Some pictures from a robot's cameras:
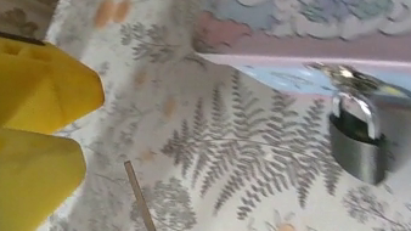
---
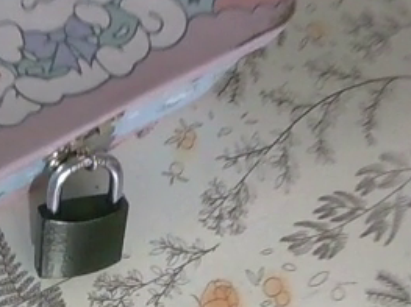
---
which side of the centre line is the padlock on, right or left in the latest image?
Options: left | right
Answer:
left
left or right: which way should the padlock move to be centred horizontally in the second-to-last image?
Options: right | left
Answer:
left
